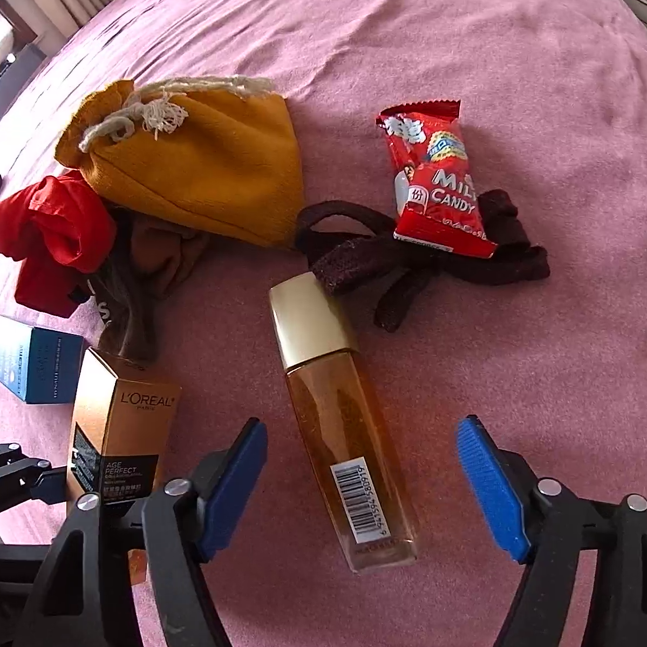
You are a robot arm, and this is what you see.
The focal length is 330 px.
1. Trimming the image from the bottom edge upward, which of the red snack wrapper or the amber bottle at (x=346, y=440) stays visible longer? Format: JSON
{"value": "the red snack wrapper"}
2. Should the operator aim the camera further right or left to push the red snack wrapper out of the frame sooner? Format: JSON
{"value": "left"}
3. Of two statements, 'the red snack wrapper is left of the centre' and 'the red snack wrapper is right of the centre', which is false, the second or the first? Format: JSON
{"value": "the first"}
